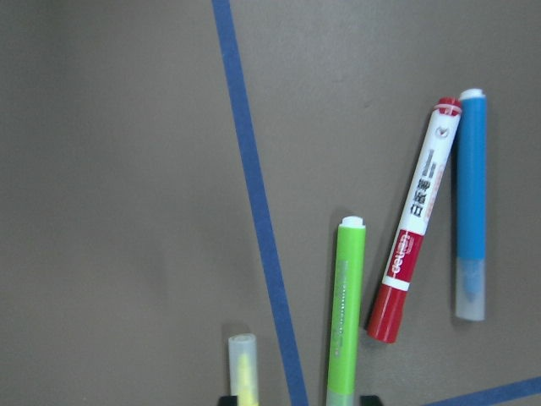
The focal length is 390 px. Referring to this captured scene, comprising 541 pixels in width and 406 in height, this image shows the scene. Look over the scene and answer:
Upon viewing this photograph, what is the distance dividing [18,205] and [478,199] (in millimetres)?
262

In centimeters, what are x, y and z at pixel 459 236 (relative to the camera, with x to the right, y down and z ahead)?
(11.1, 1.9, 23.1)

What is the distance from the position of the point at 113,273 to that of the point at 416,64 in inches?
8.55

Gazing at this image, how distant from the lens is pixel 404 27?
0.780 ft

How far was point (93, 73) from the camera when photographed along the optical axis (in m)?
0.22

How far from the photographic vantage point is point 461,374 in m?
0.24

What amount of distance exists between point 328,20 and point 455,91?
3.49 inches

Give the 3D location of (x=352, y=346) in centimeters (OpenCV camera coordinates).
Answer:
(4.6, 8.0, 22.1)

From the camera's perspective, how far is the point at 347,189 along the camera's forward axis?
234 millimetres

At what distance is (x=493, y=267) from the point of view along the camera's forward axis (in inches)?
9.42

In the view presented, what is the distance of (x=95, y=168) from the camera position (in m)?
0.22

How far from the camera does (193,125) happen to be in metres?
0.23

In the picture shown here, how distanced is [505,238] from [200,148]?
0.633 feet

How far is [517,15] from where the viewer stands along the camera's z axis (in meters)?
0.24

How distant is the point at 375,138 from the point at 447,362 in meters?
0.14

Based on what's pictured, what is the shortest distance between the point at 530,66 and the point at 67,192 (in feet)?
0.95

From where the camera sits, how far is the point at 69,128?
0.730 ft

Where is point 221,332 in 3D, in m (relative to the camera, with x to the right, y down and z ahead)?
(-0.028, 0.074, 0.226)
